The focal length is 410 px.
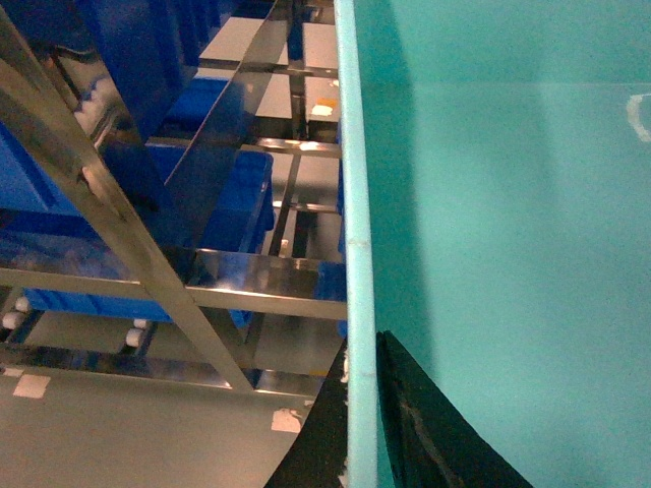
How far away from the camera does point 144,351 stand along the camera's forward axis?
0.734 meters

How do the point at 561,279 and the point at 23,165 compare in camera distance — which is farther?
the point at 23,165

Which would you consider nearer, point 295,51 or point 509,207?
point 509,207

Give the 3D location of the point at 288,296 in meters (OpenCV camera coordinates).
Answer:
(-0.034, 0.034, 0.321)

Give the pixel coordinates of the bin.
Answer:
(230, 195)

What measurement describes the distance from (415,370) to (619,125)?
17.5 centimetres

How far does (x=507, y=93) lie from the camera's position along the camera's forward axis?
192 millimetres

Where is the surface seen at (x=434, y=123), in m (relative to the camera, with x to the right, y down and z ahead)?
(0.046, -0.058, 0.186)

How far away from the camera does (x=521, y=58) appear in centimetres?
18.1

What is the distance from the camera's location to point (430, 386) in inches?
3.07

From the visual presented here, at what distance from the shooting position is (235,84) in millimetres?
479

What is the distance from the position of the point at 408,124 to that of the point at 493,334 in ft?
0.320

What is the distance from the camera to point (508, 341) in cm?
15.7

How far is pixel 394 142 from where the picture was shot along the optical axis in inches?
7.17

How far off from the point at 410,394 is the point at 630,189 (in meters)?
0.163

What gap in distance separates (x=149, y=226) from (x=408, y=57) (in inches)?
7.08

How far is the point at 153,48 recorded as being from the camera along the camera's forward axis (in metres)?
0.439

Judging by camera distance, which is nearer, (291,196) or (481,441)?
(481,441)
